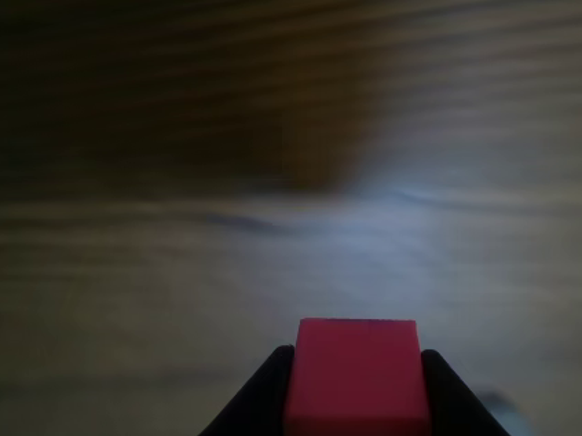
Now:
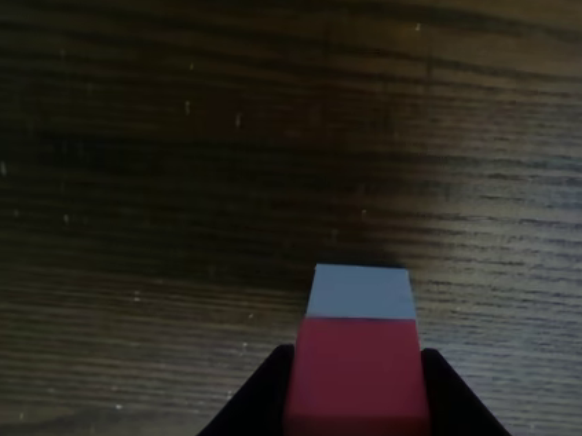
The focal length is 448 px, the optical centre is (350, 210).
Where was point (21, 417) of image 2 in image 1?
out of view
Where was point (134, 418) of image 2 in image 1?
out of view
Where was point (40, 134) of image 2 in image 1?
hidden
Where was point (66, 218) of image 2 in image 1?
hidden
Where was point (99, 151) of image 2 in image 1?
hidden
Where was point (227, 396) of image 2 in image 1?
on the gripper
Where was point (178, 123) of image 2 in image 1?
hidden
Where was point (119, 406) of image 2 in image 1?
out of view
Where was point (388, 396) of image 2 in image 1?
on the gripper
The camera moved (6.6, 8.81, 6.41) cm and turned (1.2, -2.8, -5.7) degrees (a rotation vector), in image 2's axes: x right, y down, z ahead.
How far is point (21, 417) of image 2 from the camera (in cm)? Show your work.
Match in image 1: out of view, so can't triangulate
Depth: about 14.4 cm
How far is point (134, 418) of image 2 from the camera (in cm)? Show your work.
Match in image 1: out of view, so can't triangulate
Depth: about 14.3 cm
